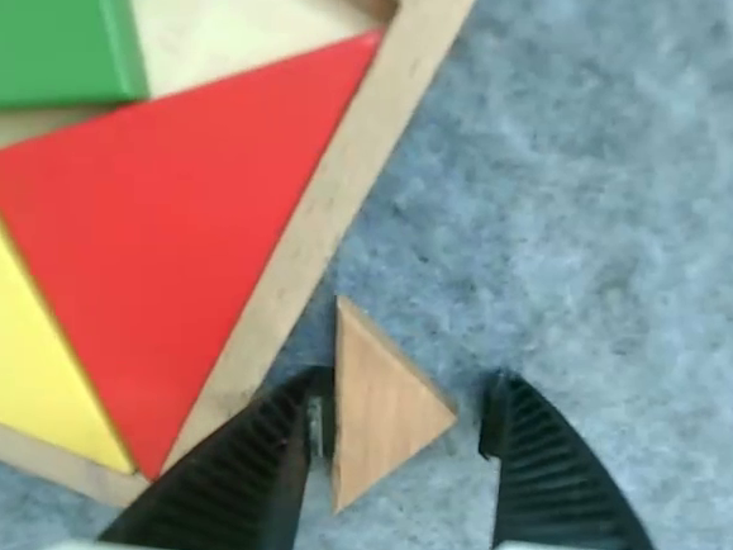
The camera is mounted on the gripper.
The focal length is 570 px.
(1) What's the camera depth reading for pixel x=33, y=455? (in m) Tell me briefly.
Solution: Around 0.119 m.
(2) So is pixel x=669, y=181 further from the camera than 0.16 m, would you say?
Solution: no
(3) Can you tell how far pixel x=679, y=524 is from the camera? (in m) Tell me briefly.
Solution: I'd say 0.131 m.
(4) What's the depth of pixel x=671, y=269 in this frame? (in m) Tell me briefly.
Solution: I'd say 0.107 m.
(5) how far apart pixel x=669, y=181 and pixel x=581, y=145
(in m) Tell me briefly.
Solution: Estimated: 0.017 m.
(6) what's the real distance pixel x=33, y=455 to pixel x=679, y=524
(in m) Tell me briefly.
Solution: Somewhere around 0.143 m.
